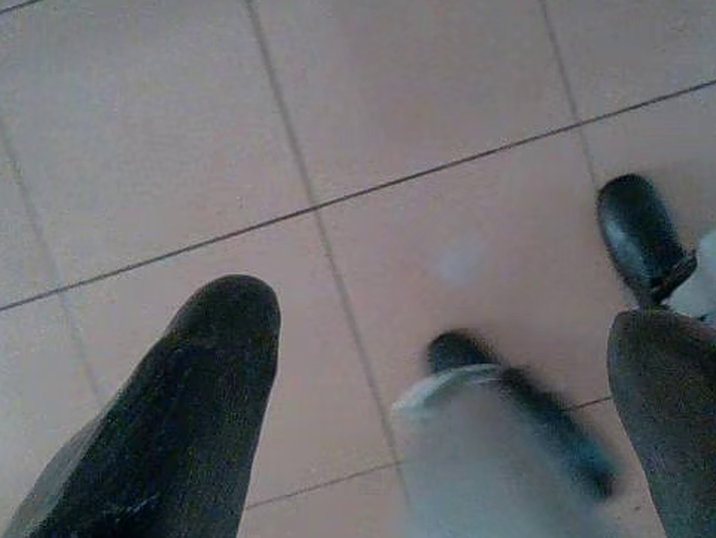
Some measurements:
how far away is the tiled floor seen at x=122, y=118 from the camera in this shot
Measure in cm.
68.1 centimetres
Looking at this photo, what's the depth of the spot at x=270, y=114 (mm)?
661 millimetres
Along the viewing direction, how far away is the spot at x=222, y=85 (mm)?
665 millimetres
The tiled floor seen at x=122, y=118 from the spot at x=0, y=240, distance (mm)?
198 millimetres
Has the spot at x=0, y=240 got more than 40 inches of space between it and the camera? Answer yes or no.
no
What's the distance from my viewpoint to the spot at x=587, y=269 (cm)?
63.4 centimetres
